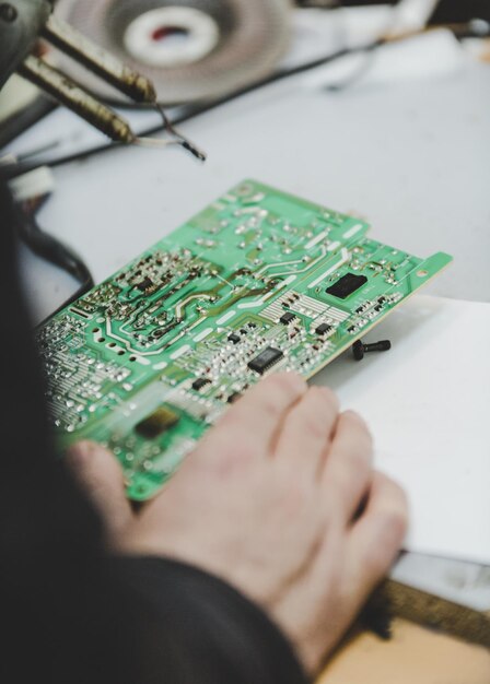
camera range to pixel x=353, y=80 (millimetres): 666
measured depth of the green circuit board near x=214, y=321 (millimetres): 478
distance from camera to the black integrated circuit chip near x=156, y=423 (millimetres): 437
distance camera to pixel x=462, y=270 (millimetres): 534
